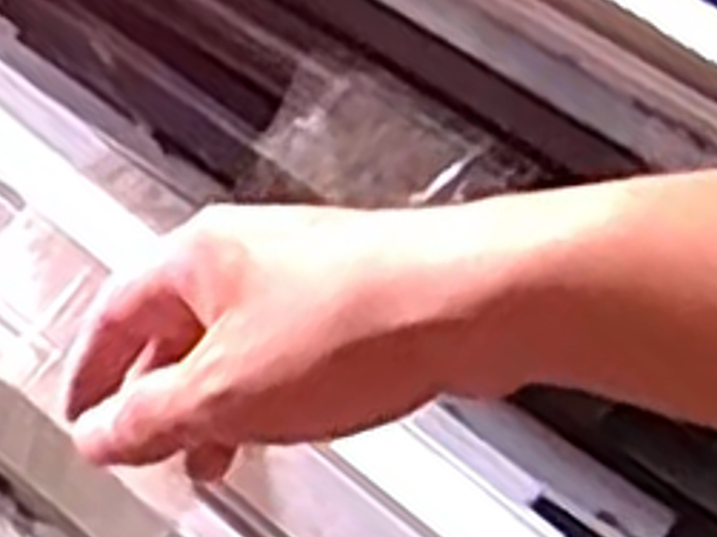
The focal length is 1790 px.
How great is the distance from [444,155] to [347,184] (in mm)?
41

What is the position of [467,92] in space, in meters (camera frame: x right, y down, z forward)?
(0.043, -0.070, 0.710)

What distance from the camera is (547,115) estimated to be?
0.69 m

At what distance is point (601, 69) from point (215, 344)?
27.8 cm

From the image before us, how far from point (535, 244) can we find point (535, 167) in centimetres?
27.7

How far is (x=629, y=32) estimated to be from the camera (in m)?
0.69

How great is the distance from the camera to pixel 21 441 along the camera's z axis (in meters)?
0.64

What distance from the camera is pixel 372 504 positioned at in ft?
2.04

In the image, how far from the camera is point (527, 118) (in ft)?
2.30

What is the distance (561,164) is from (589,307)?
0.933 feet

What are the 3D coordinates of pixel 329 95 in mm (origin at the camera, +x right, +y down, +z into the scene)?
(-12, -70, 720)

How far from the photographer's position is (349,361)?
45.1 cm

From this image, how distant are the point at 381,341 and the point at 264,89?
11.83 inches

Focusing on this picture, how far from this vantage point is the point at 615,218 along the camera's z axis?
1.407 ft

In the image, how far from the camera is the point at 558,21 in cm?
69.7

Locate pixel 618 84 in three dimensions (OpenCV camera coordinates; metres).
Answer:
(0.101, -0.072, 0.695)

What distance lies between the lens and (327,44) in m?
0.73
